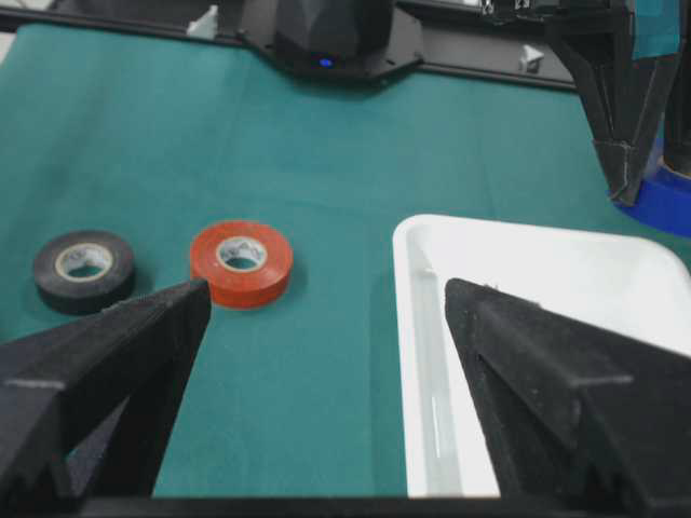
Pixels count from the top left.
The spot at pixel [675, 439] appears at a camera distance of 0.079 metres.
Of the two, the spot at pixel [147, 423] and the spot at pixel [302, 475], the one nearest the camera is the spot at pixel [147, 423].
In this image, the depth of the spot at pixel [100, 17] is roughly 0.743 metres.
